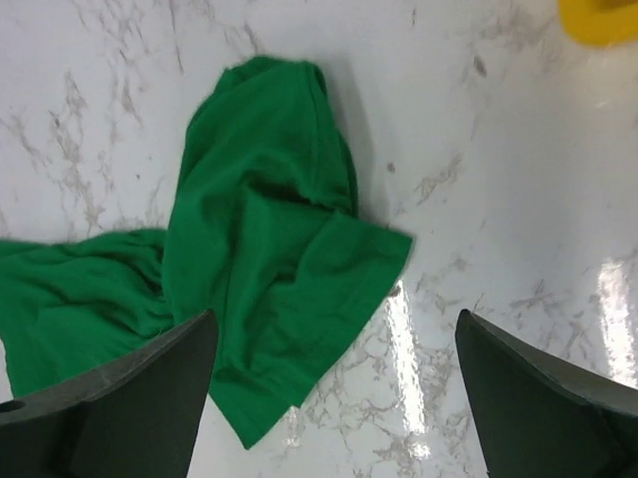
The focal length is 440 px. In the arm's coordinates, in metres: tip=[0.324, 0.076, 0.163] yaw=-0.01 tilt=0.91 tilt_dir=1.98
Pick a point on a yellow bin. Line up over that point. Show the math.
Yellow bin: at (597, 18)
Where the gripper would land: (445, 282)
Error right in the image ≈ 0.080 m
Error up in the image ≈ 0.120 m
Image right, in the arm's axes = (cos(yaw), sin(yaw)) = (cos(-0.01), sin(-0.01)) = (1.000, -0.010)
Image up, in the arm's axes = (-sin(yaw), cos(yaw)) = (0.010, 1.000)
Move = error right · image right + error up · image up = 0.080 · (1.000, -0.010) + 0.120 · (0.010, 1.000) = (0.081, 0.119) m
Target = tip + move = (0.324, 0.076) + (0.081, 0.119) = (0.405, 0.195) m
Length of the move = √(0.081² + 0.119²) = 0.144 m
Lined up already (within 0.02 m)? 0.144 ≥ 0.02, so no
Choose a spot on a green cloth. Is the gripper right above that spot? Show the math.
Green cloth: at (265, 247)
Where the gripper would land: (445, 282)
Error right in the image ≈ -0.104 m
Error up in the image ≈ 0.023 m
Image right, in the arm's axes = (cos(yaw), sin(yaw)) = (cos(-0.01), sin(-0.01)) = (1.000, -0.010)
Image up, in the arm's axes = (-sin(yaw), cos(yaw)) = (0.010, 1.000)
Move = error right · image right + error up · image up = -0.104 · (1.000, -0.010) + 0.023 · (0.010, 1.000) = (-0.104, 0.024) m
Target = tip + move = (0.324, 0.076) + (-0.104, 0.024) = (0.220, 0.100) m
Length of the move = √((-0.104)² + 0.024²) = 0.107 m
Lined up (within 0.02 m)? 0.107 ≥ 0.02, so no
